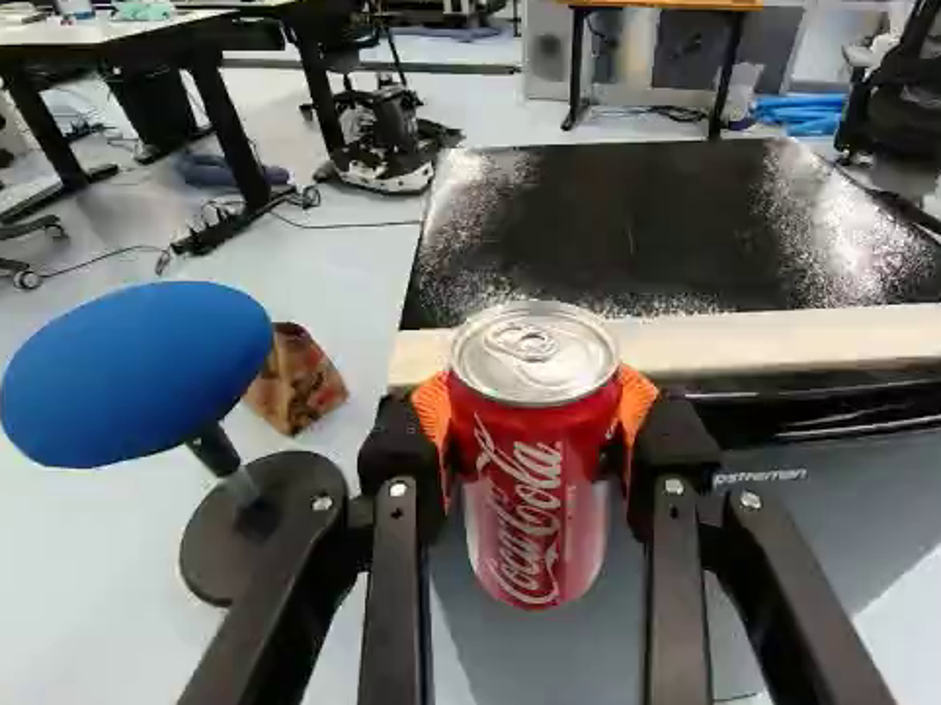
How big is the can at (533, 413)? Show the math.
True span: about 12.2 cm
Opposite edges: (533, 301), (533, 608)
Span in the image = 608 - 301 = 307 px
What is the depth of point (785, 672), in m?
0.093
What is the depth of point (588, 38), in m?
3.010
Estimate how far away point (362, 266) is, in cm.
175.1
